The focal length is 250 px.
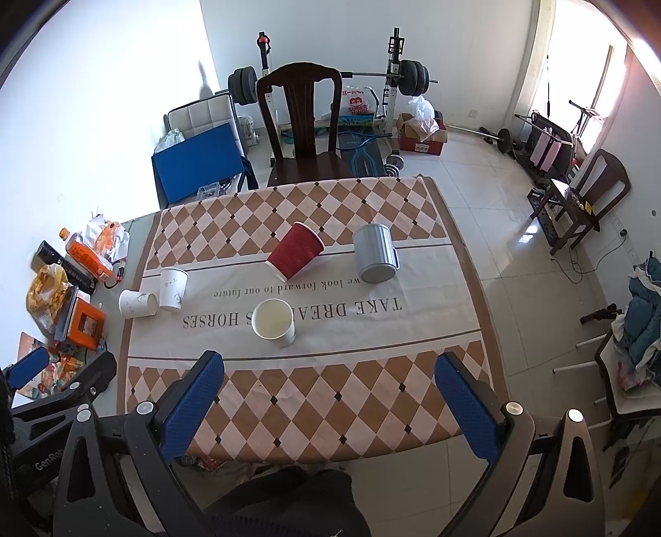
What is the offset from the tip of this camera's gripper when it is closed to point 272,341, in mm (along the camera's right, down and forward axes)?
(-110, 84, 358)

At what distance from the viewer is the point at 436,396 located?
0.431 metres

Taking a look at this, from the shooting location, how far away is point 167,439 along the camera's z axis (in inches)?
2.38

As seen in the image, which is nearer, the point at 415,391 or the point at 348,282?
the point at 415,391

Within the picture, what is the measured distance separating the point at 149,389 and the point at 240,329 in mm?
280

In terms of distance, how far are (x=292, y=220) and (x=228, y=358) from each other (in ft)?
1.234

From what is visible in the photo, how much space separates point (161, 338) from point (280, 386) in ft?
1.040

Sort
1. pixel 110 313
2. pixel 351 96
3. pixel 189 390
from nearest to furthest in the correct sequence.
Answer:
pixel 189 390 < pixel 110 313 < pixel 351 96

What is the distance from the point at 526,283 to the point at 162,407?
6.191 feet

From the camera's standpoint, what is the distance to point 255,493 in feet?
1.623

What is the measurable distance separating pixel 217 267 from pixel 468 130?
2.879 m

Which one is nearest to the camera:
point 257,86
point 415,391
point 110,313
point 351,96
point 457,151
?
point 415,391

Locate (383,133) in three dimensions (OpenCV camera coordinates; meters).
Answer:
(0.486, -1.305, 1.953)

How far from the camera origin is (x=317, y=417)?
16.79 inches

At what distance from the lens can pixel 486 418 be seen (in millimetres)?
65

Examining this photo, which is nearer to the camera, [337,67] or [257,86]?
[257,86]

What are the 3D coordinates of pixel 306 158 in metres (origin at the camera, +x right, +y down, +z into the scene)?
(-0.121, -0.688, 1.318)

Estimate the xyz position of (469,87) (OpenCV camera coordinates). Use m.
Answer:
(1.431, -1.961, 1.730)

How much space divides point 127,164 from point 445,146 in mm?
2544

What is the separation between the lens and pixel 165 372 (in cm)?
46.5

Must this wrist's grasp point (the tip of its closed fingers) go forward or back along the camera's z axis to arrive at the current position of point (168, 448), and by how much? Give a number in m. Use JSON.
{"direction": "back", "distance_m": 0.070}

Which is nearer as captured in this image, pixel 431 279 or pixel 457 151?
pixel 431 279

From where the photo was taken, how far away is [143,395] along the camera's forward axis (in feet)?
1.430

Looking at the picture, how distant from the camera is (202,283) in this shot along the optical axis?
0.572 meters

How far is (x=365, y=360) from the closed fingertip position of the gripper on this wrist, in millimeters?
373

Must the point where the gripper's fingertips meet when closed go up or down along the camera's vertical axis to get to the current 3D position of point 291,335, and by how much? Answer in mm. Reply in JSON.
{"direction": "down", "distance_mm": 65}

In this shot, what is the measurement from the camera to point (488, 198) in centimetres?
171.3
